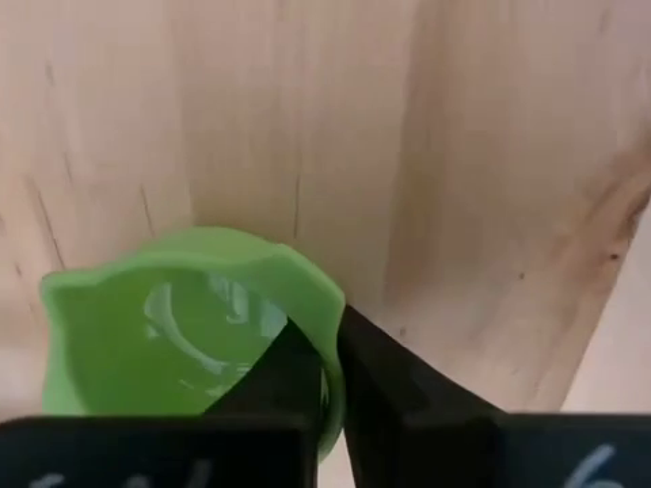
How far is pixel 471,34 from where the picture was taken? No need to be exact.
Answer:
7cm.
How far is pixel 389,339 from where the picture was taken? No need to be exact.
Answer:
8cm.
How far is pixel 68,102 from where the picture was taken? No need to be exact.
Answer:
8cm.
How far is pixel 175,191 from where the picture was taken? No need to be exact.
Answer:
9cm.
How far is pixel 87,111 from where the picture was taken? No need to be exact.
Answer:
9cm.
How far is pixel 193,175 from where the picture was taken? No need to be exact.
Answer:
9cm.
